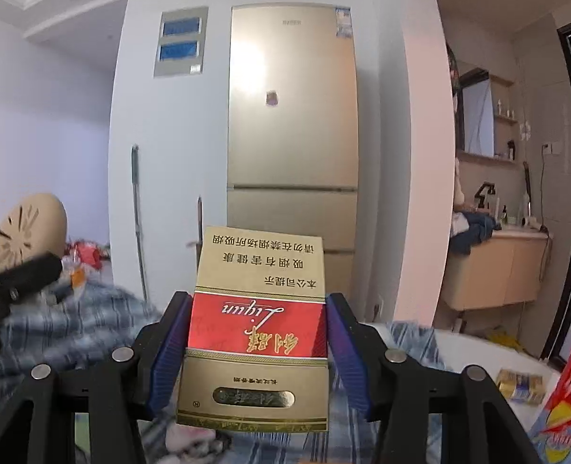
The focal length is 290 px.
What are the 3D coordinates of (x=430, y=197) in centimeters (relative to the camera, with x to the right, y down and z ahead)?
(65.8, -14.9, 120.2)

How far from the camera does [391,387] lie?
0.227ft

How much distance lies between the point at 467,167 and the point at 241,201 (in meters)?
1.429

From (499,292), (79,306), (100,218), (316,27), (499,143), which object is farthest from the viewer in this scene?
(100,218)

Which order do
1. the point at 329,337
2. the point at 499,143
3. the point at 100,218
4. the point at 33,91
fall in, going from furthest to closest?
the point at 100,218 > the point at 33,91 > the point at 499,143 > the point at 329,337

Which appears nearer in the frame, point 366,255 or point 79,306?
point 79,306

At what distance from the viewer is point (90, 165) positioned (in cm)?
284.4

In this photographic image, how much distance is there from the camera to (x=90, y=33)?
183.1cm

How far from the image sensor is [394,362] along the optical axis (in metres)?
0.075

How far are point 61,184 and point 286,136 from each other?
2.758 m

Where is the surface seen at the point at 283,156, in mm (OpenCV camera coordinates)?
(-4, -294, 1113)

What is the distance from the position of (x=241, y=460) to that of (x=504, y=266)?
158.3 centimetres

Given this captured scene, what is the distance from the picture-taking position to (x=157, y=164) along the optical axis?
1.630 metres

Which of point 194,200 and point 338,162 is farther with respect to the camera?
point 194,200

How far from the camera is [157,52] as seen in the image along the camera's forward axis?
1494 mm

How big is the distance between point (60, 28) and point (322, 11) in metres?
2.455

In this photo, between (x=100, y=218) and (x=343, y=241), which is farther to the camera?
(x=100, y=218)

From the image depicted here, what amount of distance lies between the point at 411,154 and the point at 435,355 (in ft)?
3.258

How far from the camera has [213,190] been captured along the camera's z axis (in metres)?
1.654

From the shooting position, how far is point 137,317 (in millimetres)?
488

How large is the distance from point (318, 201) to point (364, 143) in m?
0.696

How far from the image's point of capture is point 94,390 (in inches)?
2.17

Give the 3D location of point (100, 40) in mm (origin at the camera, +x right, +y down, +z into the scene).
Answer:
(-1814, -1946, 2036)
